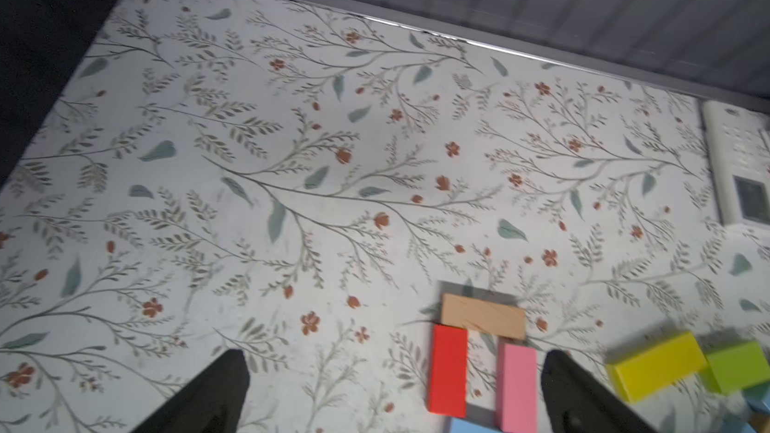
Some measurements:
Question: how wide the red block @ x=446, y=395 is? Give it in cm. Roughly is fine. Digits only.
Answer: 3

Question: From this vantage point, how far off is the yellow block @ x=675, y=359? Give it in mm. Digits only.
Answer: 280

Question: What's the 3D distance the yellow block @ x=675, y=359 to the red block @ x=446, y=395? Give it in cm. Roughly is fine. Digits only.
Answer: 21

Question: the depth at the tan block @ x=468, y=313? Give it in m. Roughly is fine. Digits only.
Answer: 0.27

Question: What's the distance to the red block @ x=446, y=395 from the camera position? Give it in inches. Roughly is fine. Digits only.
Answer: 10

